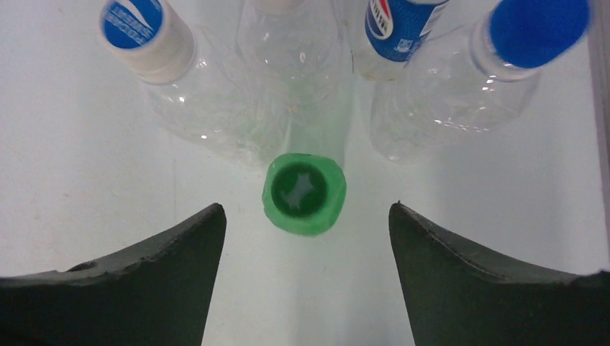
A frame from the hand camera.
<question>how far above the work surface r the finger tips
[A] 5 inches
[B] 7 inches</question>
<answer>[B]</answer>
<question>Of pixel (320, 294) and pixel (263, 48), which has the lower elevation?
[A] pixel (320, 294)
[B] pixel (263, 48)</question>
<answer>[A]</answer>
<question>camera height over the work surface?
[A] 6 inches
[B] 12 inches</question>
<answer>[B]</answer>
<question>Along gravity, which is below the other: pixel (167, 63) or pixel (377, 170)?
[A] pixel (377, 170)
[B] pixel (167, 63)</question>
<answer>[A]</answer>
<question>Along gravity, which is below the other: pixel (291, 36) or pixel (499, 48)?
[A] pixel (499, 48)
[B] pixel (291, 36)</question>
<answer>[B]</answer>
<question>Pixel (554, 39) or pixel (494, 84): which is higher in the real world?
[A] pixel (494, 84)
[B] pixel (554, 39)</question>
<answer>[B]</answer>
